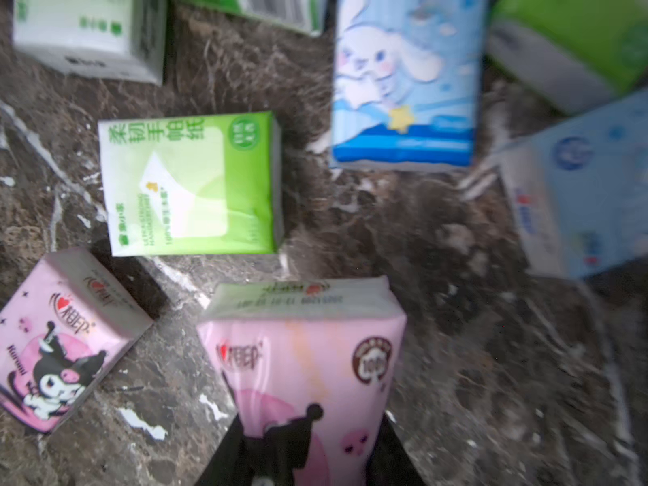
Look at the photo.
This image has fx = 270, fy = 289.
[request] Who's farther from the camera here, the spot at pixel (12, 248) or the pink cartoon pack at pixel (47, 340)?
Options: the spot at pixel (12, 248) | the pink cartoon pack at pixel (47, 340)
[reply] the spot at pixel (12, 248)
